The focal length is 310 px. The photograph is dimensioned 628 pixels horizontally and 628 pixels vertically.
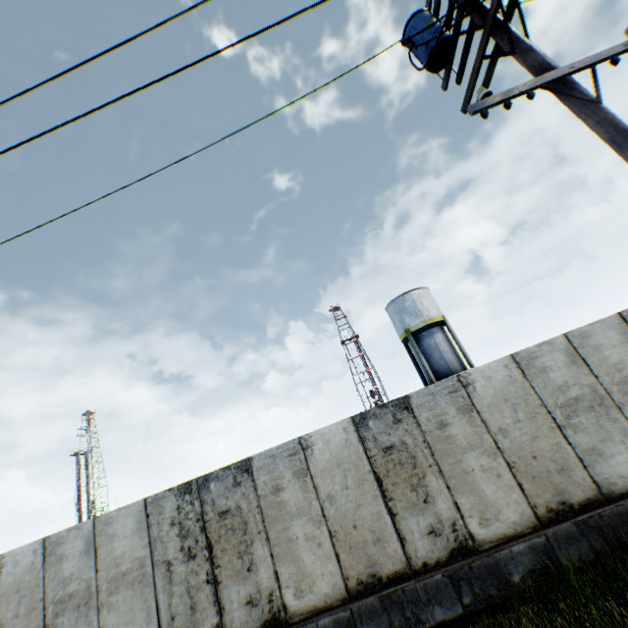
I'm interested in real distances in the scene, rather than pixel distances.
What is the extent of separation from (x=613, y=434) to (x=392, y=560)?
15.8ft

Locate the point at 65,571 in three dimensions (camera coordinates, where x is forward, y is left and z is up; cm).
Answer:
(666, 528, -547)

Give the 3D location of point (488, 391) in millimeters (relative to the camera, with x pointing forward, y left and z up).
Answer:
(6582, -3651, -1615)

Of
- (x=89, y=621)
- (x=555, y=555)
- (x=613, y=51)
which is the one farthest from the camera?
(x=89, y=621)

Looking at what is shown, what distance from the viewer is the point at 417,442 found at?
6.45 m

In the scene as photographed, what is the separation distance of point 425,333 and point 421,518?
20.5 metres

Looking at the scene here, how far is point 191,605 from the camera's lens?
607 cm

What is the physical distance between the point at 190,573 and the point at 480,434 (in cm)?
643

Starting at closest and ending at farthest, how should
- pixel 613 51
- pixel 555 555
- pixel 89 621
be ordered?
pixel 613 51 → pixel 555 555 → pixel 89 621

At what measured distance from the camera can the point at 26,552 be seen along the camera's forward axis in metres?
6.93

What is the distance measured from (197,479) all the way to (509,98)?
27.7ft

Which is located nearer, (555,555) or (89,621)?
(555,555)

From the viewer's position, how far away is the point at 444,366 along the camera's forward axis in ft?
78.7

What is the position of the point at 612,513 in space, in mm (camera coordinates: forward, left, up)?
(5508, -5241, -3503)

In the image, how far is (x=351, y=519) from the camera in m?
6.15

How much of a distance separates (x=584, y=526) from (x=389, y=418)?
3.68 meters

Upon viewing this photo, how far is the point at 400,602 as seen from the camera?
218 inches

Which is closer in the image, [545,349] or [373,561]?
[373,561]

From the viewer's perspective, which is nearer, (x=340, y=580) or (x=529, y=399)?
(x=340, y=580)

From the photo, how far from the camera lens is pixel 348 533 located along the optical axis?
608 cm

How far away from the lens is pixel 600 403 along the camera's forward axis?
617 centimetres

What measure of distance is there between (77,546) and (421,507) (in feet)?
24.2

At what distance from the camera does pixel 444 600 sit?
17.9 ft
